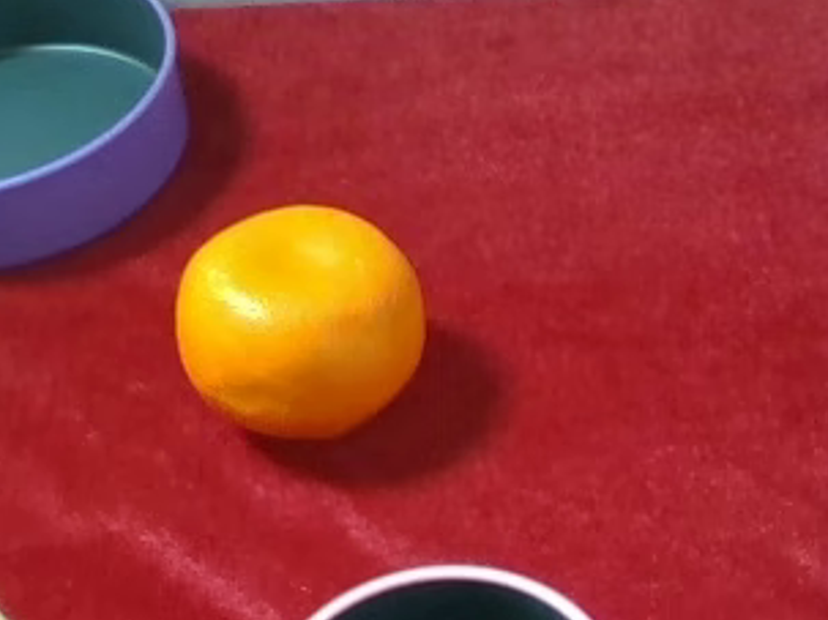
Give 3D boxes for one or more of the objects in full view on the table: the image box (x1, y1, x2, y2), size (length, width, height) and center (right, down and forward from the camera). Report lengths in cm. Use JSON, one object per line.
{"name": "orange fruit", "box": [175, 205, 426, 440], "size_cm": [6.5, 6.0, 5.8], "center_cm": [-3.2, 1.4, 49.5]}

